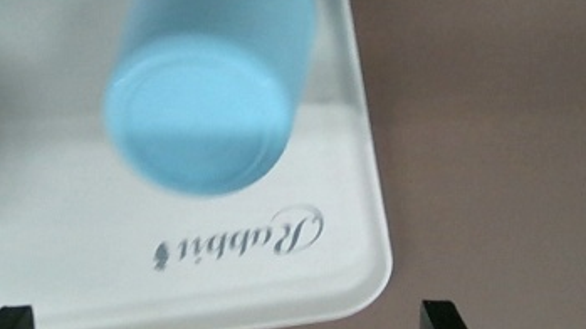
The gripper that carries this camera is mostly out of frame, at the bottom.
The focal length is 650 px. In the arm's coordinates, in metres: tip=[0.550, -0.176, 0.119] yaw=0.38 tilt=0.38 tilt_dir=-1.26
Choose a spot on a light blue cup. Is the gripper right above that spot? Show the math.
Light blue cup: at (209, 74)
Going straight down, the gripper lands at: (255, 79)
Error right in the image ≈ -0.006 m
Error up in the image ≈ 0.051 m
Image right, in the arm's axes = (cos(yaw), sin(yaw)) = (cos(0.38), sin(0.38)) = (0.929, 0.371)
Image up, in the arm's axes = (-sin(yaw), cos(yaw)) = (-0.371, 0.929)
Move = error right × image right + error up × image up = -0.006 × (0.929, 0.371) + 0.051 × (-0.371, 0.929) = (-0.024, 0.045) m
Target = tip + move = (0.550, -0.176) + (-0.024, 0.045) = (0.526, -0.131) m
Length of the move = √((-0.024)² + 0.045²) = 0.051 m
Lined up (within 0.02 m)? 0.051 ≥ 0.02, so no
